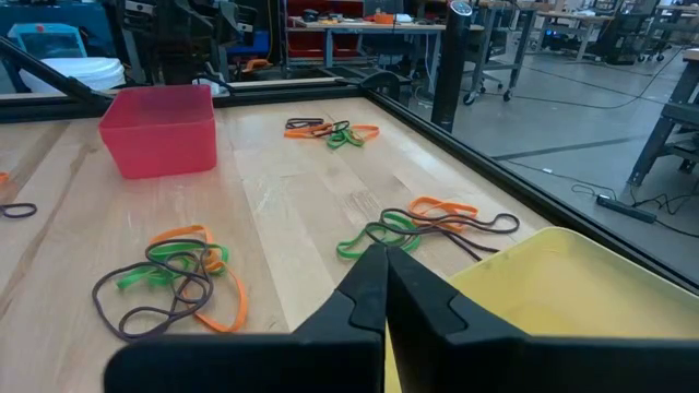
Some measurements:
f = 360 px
Prompt: In image space from the wrist cam, does the gripper go up or down toward the shallow yellow plastic basket at (x=554, y=284)?
[1] up
[2] down
Response: 2

Prompt: By how much should the gripper move forward to bring its tips level with the red basket at (x=166, y=142)?
[1] 581 mm
[2] 1064 mm
[3] 318 mm
Response: 3

Prompt: What direction, left or right, puts the gripper in line with the red basket at (x=166, y=142)?
[1] right
[2] left
Response: 2

Prompt: How far do I shift left or right to line up with the shallow yellow plastic basket at (x=554, y=284)?
[1] 145 mm left
[2] 145 mm right
Response: 2

Prompt: Still short of the shallow yellow plastic basket at (x=554, y=284) after the jaws advance 60 mm straight ahead?
[1] No
[2] Yes
Response: 2

